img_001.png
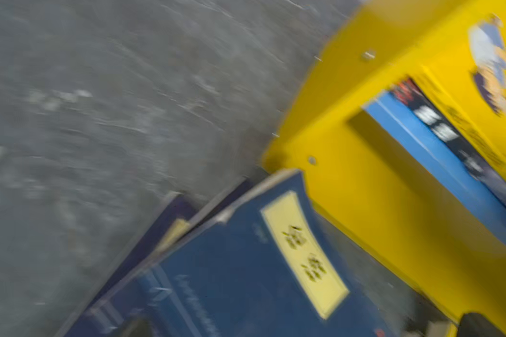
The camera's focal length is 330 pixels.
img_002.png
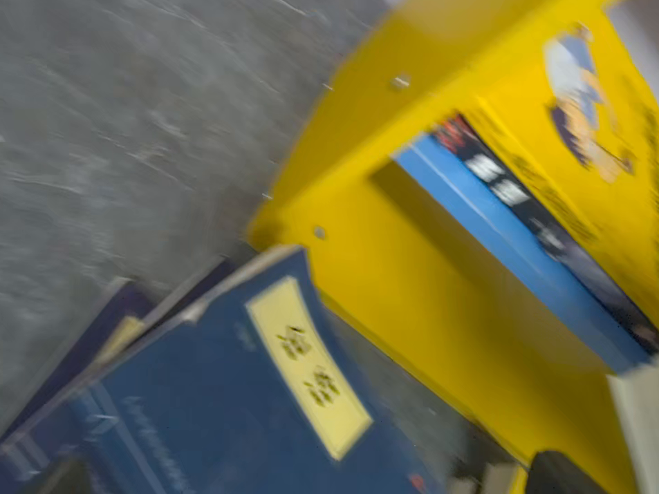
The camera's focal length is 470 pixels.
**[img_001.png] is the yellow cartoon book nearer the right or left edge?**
right

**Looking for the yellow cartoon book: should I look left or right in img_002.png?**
right

